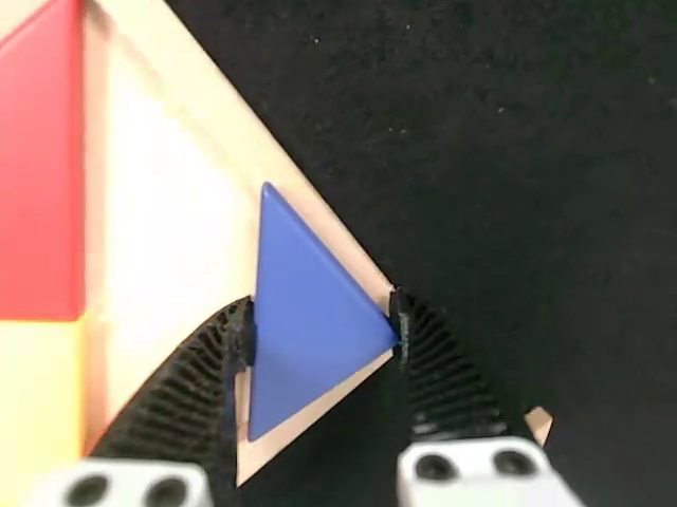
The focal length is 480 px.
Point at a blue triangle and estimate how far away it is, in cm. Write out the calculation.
Location: (323, 330)
Endpoints: (254, 311), (385, 317)
Size in the image = √((385 - 254)² + (317 - 311)²) = 131 px
Physical size ≈ 3.4 cm
Distance from the camera = focal length · physical size / size in the image = 480 · 3.4 / 131 = 12.5 cm
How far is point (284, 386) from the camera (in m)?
0.127
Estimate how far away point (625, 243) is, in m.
0.160
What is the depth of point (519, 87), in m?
0.138
